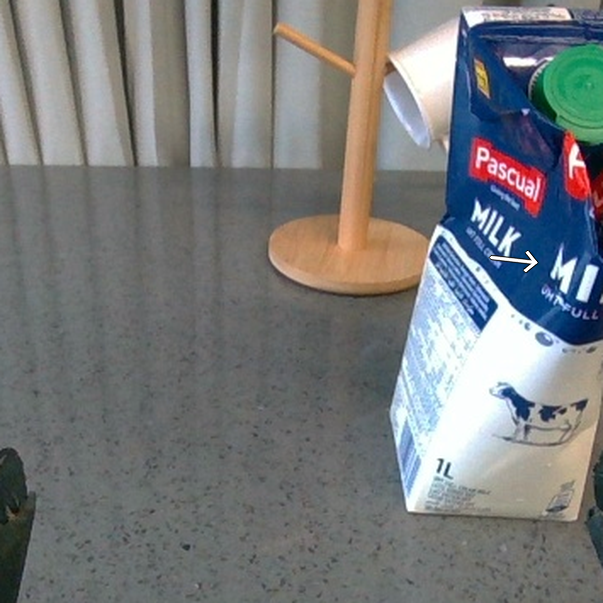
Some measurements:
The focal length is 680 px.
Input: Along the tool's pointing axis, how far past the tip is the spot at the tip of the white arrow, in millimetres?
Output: 127 mm
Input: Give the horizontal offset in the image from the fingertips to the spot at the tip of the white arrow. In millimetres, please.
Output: Right 91 mm
